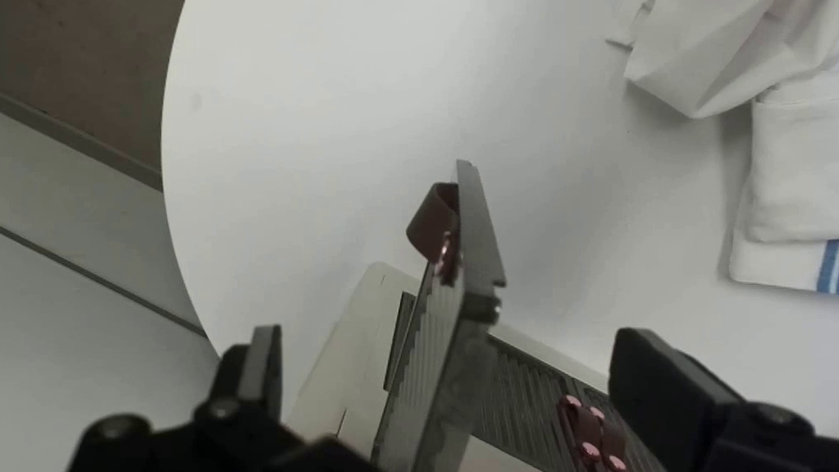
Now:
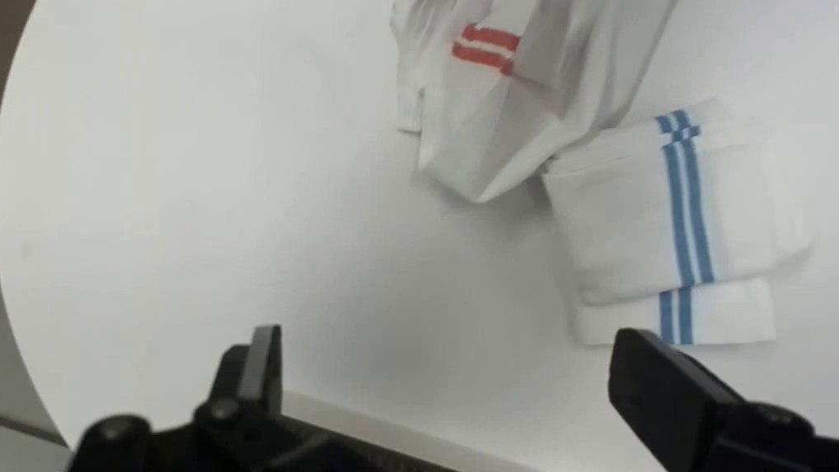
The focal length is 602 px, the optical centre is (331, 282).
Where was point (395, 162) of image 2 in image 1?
[594, 73]
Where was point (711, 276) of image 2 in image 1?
out of view
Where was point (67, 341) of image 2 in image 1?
[216, 202]
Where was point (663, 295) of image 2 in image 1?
[830, 243]
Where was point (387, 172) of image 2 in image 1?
[583, 82]
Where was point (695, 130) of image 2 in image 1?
out of view
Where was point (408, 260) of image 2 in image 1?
[579, 174]
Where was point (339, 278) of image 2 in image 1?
[505, 181]
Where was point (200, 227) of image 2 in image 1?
[379, 109]
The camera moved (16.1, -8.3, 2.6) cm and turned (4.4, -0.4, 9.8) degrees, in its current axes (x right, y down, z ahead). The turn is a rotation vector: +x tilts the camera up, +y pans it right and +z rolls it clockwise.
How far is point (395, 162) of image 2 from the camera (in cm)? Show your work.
Match in image 1: (594, 73)
Lens distortion: small
With the camera's turn undone = (594, 73) rotated by (-4.4, 0.4, -9.8) degrees = (557, 82)
Shift in x = 557 − 395 = 162 px
Pixels from centre = 557 − 331 = 226 px
Depth = (focal length × move right − pixels from centre × move ahead) / shift = (602 × 16.1 − 226 × 2.6) / 162 = (9692.2 − 587.6) / 162 = 9104.6 / 162 = 56.2 cm
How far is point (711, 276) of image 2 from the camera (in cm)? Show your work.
Match in image 1: out of view, so can't triangulate
Estimated depth ≈ 50.4 cm
